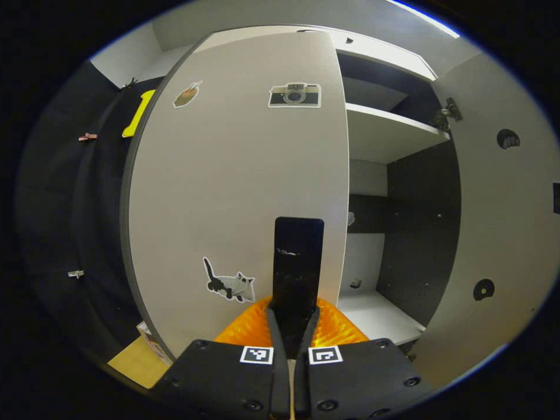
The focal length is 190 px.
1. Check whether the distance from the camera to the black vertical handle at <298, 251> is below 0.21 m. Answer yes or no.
yes
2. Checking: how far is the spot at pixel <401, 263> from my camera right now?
0.375 m
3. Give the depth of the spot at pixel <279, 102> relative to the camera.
0.168 m
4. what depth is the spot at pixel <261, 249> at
0.162 m
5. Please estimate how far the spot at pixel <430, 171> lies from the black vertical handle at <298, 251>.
0.354 m
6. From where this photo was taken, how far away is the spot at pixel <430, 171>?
0.282 m
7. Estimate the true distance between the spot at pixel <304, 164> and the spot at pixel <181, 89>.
0.215 m
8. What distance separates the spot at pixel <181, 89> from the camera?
0.178 m
